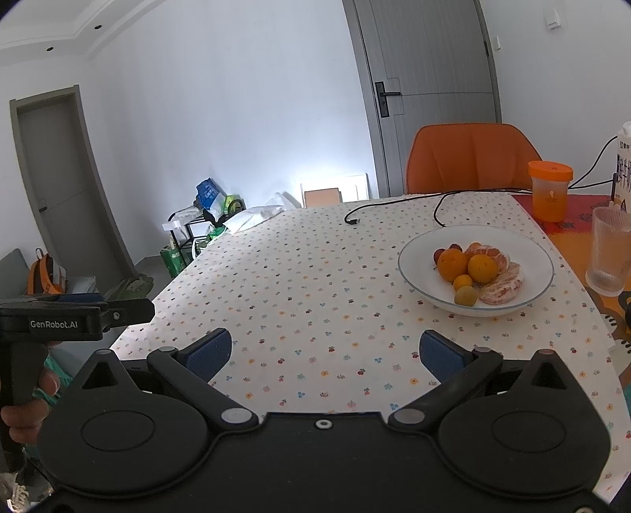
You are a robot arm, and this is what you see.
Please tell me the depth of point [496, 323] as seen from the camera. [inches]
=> 11.1
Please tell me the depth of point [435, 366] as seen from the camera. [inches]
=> 4.4
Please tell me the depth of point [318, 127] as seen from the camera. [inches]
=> 70.1
